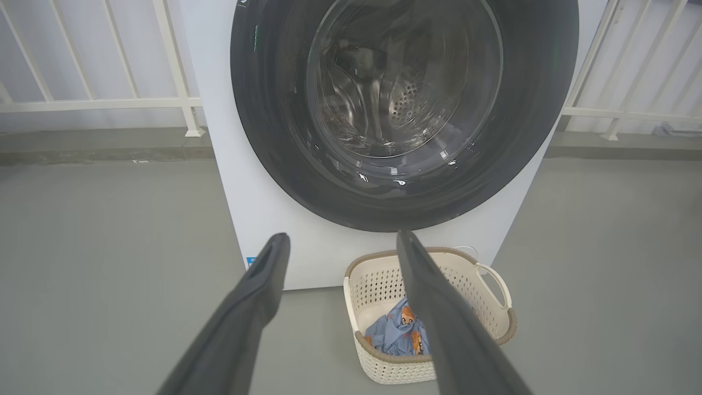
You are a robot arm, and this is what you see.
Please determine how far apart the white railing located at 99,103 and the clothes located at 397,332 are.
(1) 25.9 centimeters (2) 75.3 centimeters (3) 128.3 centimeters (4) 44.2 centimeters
(3) 128.3 centimeters
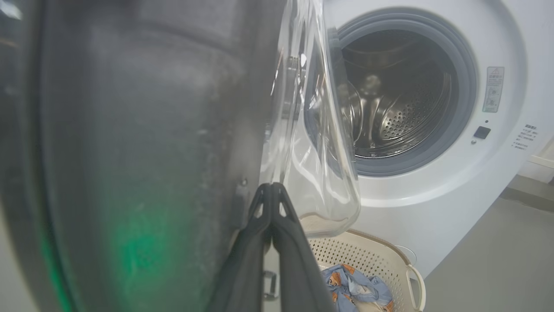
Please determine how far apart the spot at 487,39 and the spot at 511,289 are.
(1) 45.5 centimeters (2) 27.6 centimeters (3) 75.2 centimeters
(3) 75.2 centimeters
